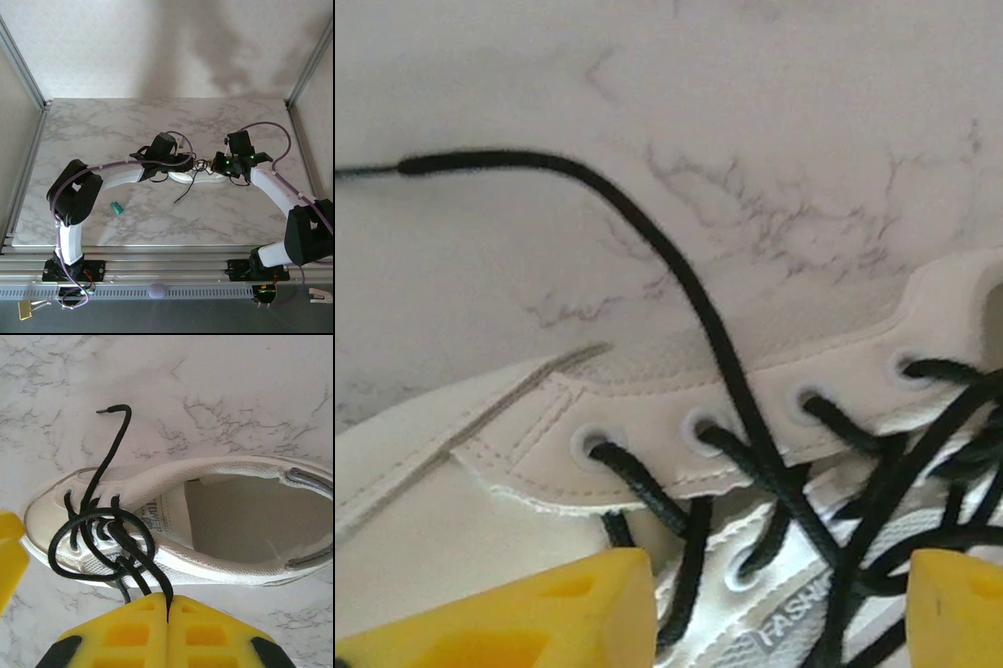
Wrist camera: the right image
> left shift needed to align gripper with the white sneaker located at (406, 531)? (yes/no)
yes
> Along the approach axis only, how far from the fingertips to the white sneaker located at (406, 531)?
About 0.013 m.
